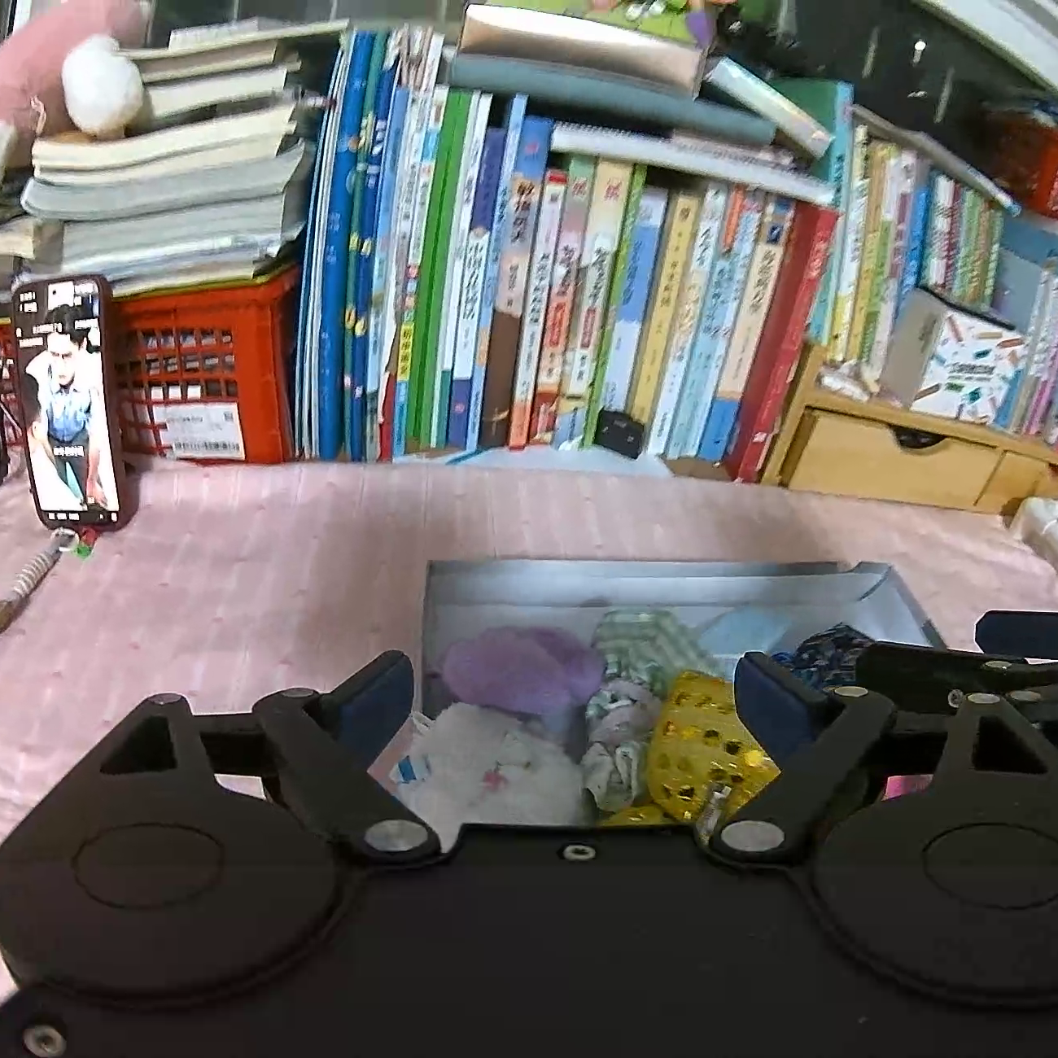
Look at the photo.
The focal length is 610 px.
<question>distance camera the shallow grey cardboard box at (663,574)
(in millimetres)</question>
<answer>approximately 335 millimetres</answer>
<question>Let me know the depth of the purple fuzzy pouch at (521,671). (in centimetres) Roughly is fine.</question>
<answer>approximately 23 centimetres</answer>
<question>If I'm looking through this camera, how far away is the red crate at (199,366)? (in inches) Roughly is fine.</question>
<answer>approximately 13 inches</answer>
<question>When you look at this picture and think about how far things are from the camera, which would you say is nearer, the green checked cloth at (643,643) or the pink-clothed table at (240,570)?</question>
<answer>the green checked cloth</answer>
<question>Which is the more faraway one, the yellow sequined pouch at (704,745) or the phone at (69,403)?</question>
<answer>the phone</answer>
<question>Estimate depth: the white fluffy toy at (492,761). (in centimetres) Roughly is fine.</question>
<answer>approximately 18 centimetres</answer>
